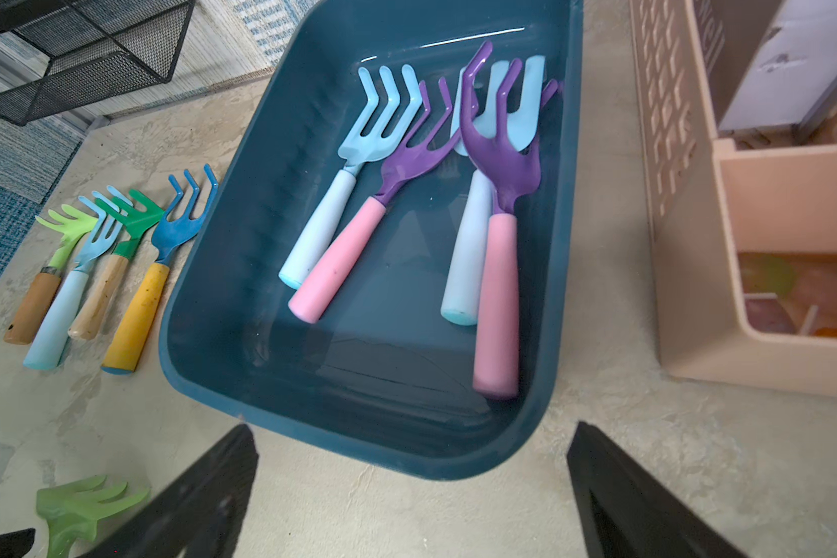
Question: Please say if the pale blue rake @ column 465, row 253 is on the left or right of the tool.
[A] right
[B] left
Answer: [A]

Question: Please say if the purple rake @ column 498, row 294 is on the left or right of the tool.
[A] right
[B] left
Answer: [A]

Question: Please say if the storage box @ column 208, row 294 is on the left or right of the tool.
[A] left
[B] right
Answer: [A]

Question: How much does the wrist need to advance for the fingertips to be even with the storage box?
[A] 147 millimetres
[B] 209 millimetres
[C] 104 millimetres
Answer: [A]

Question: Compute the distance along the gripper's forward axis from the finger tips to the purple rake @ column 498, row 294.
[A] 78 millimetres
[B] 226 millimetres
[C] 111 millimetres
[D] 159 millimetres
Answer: [C]

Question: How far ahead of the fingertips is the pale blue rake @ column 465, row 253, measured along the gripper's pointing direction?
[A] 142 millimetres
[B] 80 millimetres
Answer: [A]

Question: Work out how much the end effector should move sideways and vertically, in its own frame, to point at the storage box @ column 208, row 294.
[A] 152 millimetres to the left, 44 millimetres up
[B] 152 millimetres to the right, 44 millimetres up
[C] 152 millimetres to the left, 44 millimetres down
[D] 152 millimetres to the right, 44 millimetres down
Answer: [C]

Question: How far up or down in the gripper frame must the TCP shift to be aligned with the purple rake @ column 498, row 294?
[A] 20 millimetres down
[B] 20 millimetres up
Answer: [A]

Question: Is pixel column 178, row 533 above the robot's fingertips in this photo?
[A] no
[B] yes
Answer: [A]

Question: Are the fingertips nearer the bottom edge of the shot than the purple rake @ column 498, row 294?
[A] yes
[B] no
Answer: [A]

